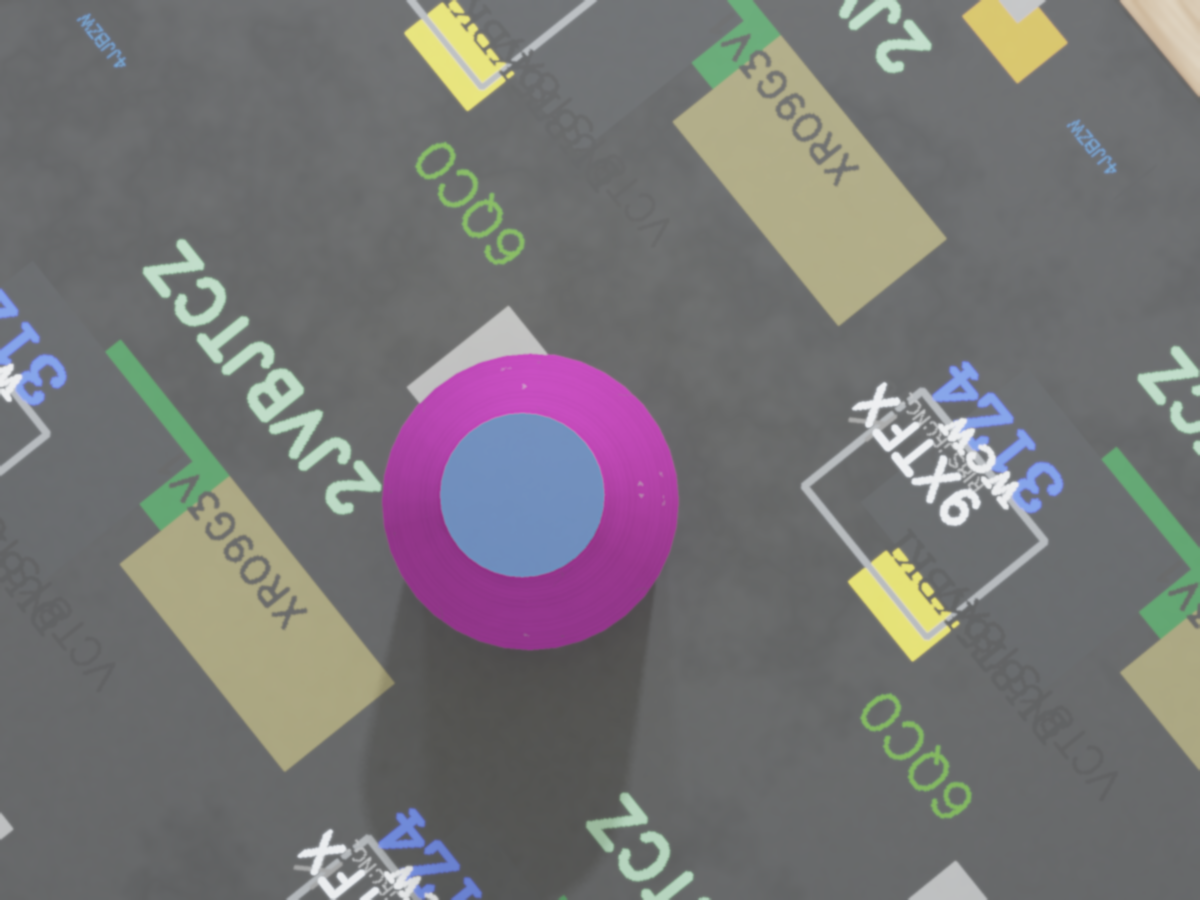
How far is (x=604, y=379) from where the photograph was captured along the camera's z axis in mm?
475

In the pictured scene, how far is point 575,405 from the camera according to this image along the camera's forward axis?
0.46m

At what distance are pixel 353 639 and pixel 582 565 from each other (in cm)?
14.6

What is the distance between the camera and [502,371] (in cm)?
47.1

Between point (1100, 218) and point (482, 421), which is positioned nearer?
point (482, 421)

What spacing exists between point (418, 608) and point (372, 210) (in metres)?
0.10

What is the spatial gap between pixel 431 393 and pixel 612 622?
5.9 cm

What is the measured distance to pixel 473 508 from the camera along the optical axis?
429 mm

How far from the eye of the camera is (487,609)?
46.3 cm

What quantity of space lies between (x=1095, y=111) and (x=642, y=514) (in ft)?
0.65

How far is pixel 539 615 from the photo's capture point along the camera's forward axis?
0.46 meters

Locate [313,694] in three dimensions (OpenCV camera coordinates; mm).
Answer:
(-71, 61, 583)

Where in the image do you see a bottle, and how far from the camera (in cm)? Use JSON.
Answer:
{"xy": [530, 501], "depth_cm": 42.9}

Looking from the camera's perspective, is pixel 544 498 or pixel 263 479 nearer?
pixel 544 498

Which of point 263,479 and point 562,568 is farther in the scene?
point 263,479

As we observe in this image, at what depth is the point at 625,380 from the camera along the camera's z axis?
23.11 inches

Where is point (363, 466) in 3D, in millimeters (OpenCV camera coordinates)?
(-59, 4, 586)

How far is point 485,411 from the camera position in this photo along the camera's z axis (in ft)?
1.50
